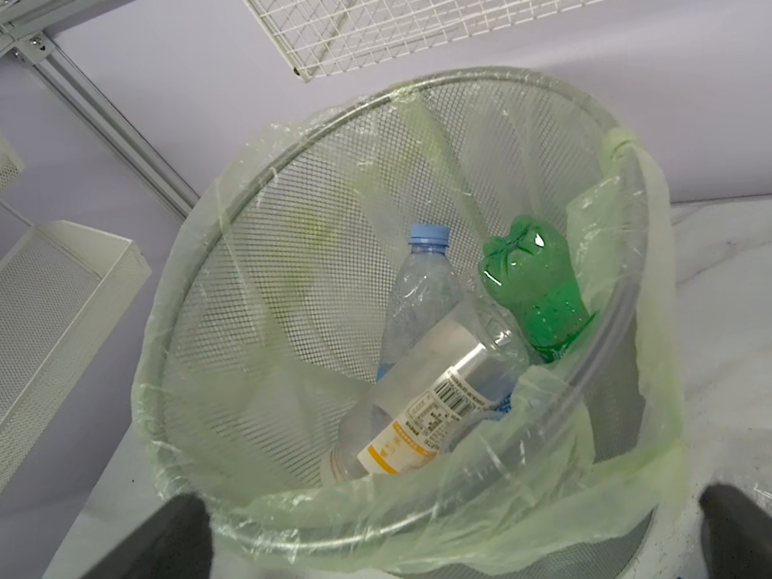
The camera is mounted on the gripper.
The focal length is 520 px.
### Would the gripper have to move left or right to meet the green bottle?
Right.

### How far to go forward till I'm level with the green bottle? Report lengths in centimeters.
Around 24.0cm.

